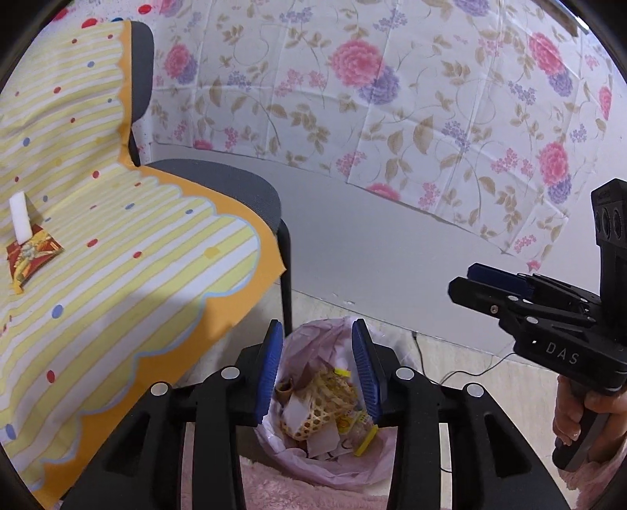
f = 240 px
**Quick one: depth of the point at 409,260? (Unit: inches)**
approx. 23.6 in

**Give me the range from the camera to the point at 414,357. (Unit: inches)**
approx. 27.4 in

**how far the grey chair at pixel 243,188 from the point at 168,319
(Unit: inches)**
approx. 7.5 in

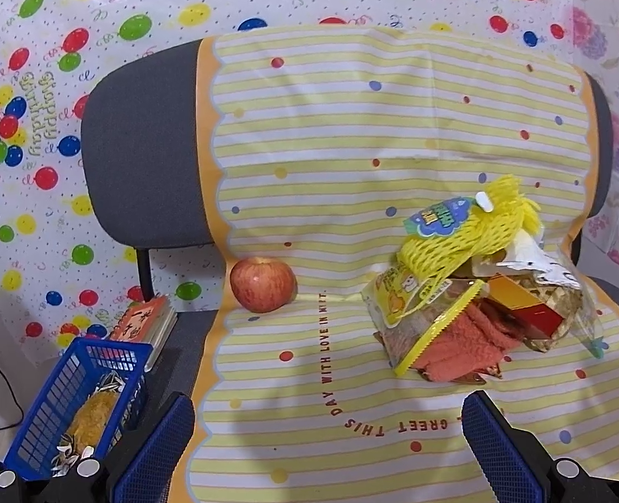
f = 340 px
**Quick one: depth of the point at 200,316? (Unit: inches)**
approx. 17.1 in

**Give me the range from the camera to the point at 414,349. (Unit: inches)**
approx. 10.4 in

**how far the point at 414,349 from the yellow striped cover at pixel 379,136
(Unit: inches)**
approx. 9.6 in

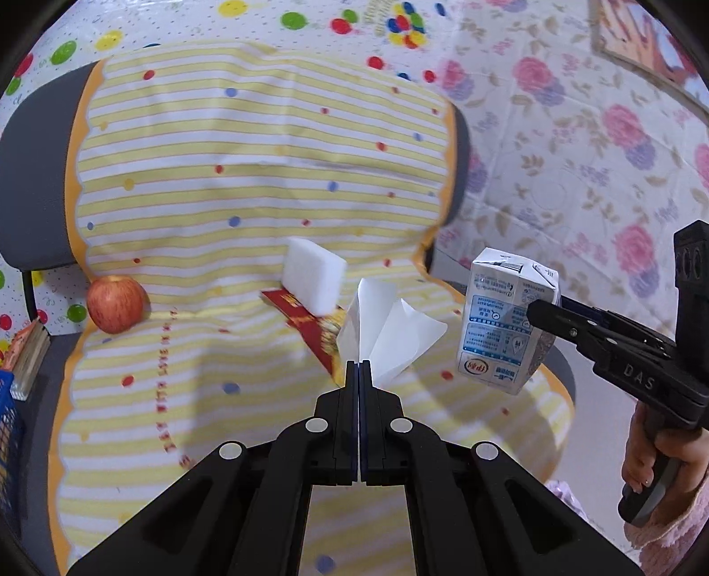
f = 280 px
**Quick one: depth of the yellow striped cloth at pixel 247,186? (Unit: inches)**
approx. 11.3 in

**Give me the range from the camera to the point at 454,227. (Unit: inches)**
approx. 28.1 in

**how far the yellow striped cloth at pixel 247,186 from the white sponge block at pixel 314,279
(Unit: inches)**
approx. 5.4 in

